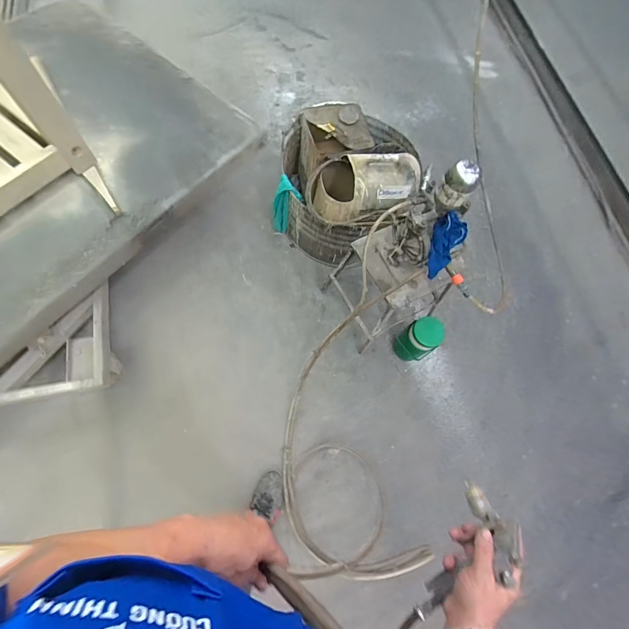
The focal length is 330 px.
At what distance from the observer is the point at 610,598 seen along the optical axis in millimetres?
1143

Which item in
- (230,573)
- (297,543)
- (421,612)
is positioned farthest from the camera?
(297,543)

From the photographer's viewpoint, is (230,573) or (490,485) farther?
(490,485)

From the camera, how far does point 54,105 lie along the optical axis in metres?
0.881

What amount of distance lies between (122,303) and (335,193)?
93.6 centimetres

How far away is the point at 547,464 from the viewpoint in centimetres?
133.2

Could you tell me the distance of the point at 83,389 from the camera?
3.402ft

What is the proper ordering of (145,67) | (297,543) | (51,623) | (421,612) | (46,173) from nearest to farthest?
(51,623) → (421,612) → (46,173) → (297,543) → (145,67)

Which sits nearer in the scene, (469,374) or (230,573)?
(230,573)

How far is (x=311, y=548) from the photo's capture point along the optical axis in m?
1.079

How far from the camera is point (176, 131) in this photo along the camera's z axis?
116.1 cm

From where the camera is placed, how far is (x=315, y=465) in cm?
120.9

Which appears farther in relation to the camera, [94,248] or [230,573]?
[94,248]

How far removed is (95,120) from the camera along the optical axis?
112.7 cm

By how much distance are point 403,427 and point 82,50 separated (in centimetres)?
180.9

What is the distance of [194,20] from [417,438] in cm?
241.4

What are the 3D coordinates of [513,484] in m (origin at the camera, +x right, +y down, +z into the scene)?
(0.761, 0.647, 1.276)

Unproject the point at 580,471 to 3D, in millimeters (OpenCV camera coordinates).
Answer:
(1049, 618, 1318)

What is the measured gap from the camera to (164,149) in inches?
44.58

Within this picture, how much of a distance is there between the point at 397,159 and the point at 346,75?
1001mm

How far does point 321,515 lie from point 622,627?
1.044 m

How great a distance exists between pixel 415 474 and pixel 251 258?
108.2 centimetres

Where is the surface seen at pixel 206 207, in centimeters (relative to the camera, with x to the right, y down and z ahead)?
(-47.0, -46.6, 145.1)
